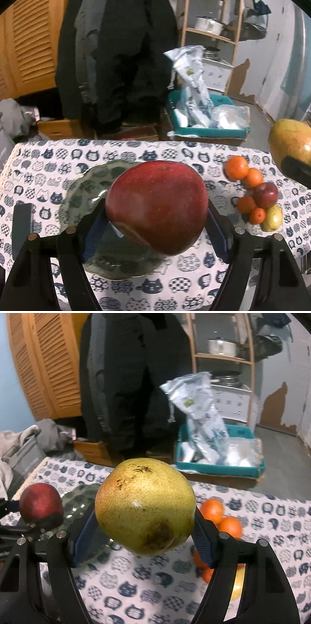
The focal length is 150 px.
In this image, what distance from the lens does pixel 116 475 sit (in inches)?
3.61

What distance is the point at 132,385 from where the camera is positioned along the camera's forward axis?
474 millimetres

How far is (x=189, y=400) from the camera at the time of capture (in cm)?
45.5

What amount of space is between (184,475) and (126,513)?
0.47m

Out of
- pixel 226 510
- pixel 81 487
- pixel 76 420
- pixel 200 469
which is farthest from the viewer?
pixel 76 420

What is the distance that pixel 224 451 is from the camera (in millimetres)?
504

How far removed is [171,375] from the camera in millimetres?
492

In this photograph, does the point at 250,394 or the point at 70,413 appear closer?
the point at 250,394

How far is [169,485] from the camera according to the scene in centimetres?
8.8

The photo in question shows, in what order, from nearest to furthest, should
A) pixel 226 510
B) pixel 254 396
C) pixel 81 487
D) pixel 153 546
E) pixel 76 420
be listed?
pixel 153 546, pixel 226 510, pixel 81 487, pixel 254 396, pixel 76 420

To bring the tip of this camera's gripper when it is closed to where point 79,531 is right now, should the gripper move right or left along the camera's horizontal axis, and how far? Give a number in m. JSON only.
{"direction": "left", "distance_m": 0.034}

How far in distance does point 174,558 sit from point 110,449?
0.78 metres

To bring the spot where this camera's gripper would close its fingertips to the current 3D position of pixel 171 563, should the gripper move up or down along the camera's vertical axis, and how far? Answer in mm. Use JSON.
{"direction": "down", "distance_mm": 165}

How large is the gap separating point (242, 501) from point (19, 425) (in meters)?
1.49

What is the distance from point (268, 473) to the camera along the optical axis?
0.85 metres

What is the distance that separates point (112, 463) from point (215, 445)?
26.71 inches

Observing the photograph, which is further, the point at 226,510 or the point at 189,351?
the point at 189,351

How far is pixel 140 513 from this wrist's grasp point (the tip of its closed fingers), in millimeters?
53

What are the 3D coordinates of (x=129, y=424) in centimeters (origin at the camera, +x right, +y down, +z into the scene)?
(-10.7, -18.4, 59.0)

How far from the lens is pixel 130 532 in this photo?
77mm

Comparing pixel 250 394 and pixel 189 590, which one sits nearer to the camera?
pixel 189 590

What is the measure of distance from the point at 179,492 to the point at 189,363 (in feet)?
2.25

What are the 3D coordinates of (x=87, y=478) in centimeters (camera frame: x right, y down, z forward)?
(-23.1, 3.4, 46.7)

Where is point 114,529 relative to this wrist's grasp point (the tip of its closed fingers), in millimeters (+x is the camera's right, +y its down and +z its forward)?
(-14, 1, -49)

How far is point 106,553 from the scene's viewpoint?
279mm

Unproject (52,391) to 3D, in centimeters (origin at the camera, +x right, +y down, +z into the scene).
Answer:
(-63.6, -49.2, 66.8)

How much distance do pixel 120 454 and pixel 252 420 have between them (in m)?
1.01
